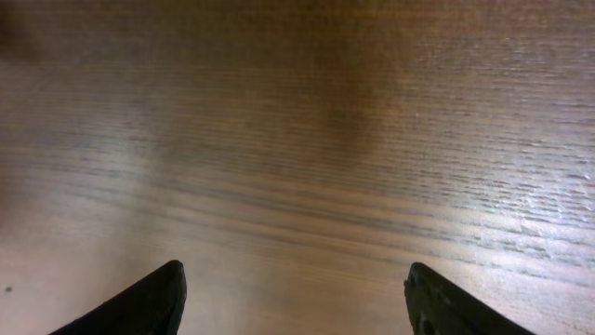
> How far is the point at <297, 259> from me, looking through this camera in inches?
6.1 inches
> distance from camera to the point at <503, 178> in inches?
4.2 inches
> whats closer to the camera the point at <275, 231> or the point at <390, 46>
the point at <390, 46>
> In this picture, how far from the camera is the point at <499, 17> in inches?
3.4 inches
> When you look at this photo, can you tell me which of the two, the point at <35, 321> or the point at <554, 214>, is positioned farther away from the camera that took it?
the point at <35, 321>
